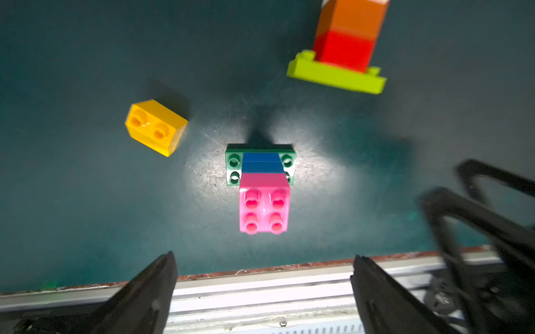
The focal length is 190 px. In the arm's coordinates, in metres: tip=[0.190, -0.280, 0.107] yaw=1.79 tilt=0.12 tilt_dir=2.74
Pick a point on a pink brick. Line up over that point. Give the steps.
Pink brick: pixel (264, 189)
Spot straight below the gripper: (261, 222)
Gap right in the picture ≈ 0.002 m
Gap up in the picture ≈ 0.022 m
Picture right, in the arm's axes = (cos(yaw), sin(yaw)) = (cos(1.79), sin(1.79)) = (-0.217, 0.976)
Picture up, in the arm's axes = (-sin(yaw), cos(yaw)) = (-0.976, -0.217)
Move = gap right × picture right + gap up × picture up = 0.002 × (-0.217, 0.976) + 0.022 × (-0.976, -0.217) = (-0.022, -0.003) m
New position = tip + move = (0.190, -0.280) + (-0.022, -0.003) = (0.168, -0.283) m
Length of the move = √((-0.022)² + (-0.003)²) = 0.022 m
Lined up already (within 0.02 m)? 0.022 ≥ 0.02, so no
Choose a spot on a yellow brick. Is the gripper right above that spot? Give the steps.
Yellow brick: pixel (155, 125)
Spot straight below the gripper: (261, 222)
Gap right in the picture ≈ -0.076 m
Gap up in the picture ≈ 0.056 m
Picture right, in the arm's axes = (cos(yaw), sin(yaw)) = (cos(1.79), sin(1.79)) = (-0.217, 0.976)
Picture up, in the arm's axes = (-sin(yaw), cos(yaw)) = (-0.976, -0.217)
Move = gap right × picture right + gap up × picture up = -0.076 × (-0.217, 0.976) + 0.056 × (-0.976, -0.217) = (-0.038, -0.086) m
New position = tip + move = (0.190, -0.280) + (-0.038, -0.086) = (0.152, -0.366) m
Length of the move = √((-0.038)² + (-0.086)²) = 0.094 m
Lined up (within 0.02 m)? 0.094 ≥ 0.02, so no
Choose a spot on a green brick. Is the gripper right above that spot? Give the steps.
Green brick: pixel (233, 153)
Spot straight below the gripper: (261, 222)
Gap right in the picture ≈ -0.022 m
Gap up in the picture ≈ 0.029 m
Picture right, in the arm's axes = (cos(yaw), sin(yaw)) = (cos(1.79), sin(1.79)) = (-0.217, 0.976)
Picture up, in the arm's axes = (-sin(yaw), cos(yaw)) = (-0.976, -0.217)
Move = gap right × picture right + gap up × picture up = -0.022 × (-0.217, 0.976) + 0.029 × (-0.976, -0.217) = (-0.024, -0.028) m
New position = tip + move = (0.190, -0.280) + (-0.024, -0.028) = (0.166, -0.308) m
Length of the move = √((-0.024)² + (-0.028)²) = 0.037 m
Lined up (within 0.02 m)? 0.037 ≥ 0.02, so no
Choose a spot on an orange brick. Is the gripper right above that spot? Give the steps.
Orange brick: pixel (355, 17)
Spot straight below the gripper: (261, 222)
Gap right in the picture ≈ 0.062 m
Gap up in the picture ≈ 0.117 m
Picture right, in the arm's axes = (cos(yaw), sin(yaw)) = (cos(1.79), sin(1.79)) = (-0.217, 0.976)
Picture up, in the arm's axes = (-sin(yaw), cos(yaw)) = (-0.976, -0.217)
Move = gap right × picture right + gap up × picture up = 0.062 × (-0.217, 0.976) + 0.117 × (-0.976, -0.217) = (-0.128, 0.035) m
New position = tip + move = (0.190, -0.280) + (-0.128, 0.035) = (0.062, -0.245) m
Length of the move = √((-0.128)² + 0.035²) = 0.133 m
Lined up (within 0.02 m)? 0.133 ≥ 0.02, so no
